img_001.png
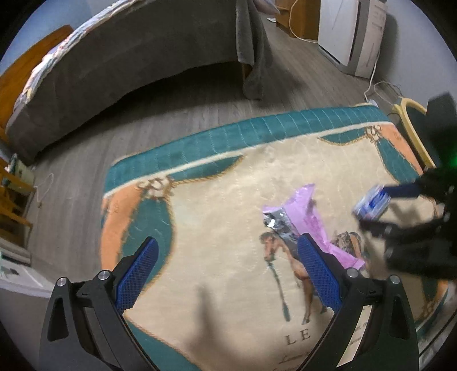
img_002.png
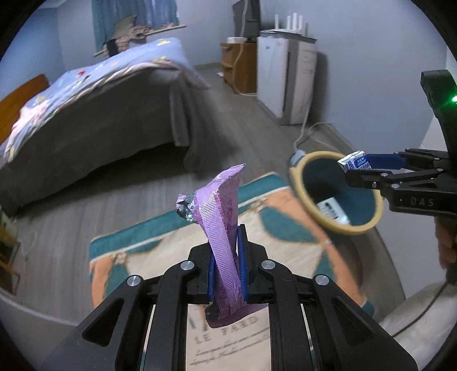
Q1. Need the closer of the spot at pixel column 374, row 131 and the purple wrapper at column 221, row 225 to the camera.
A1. The purple wrapper at column 221, row 225.

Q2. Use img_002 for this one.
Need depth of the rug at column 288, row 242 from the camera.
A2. 12.5 in.

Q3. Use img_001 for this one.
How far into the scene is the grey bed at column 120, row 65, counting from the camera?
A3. 17.8 in.

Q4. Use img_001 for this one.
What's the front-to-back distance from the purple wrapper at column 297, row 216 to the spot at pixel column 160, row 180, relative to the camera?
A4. 2.1 in.

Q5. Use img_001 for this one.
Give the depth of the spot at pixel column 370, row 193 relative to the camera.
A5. 6.2 in.

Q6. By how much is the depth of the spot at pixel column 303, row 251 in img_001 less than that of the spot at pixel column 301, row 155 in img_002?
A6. 25.6 in.

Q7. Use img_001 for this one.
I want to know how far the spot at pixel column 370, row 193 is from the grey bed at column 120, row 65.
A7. 31.8 in.

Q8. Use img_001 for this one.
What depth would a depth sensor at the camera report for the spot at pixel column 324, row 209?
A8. 6.8 in.

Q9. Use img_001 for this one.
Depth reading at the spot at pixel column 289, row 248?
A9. 6.4 in.

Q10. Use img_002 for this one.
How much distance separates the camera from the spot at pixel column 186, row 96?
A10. 23.6 in.

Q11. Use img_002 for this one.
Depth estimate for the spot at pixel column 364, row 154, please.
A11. 6.5 in.

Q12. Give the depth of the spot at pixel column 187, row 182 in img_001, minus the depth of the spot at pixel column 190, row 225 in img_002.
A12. -6.0 in.

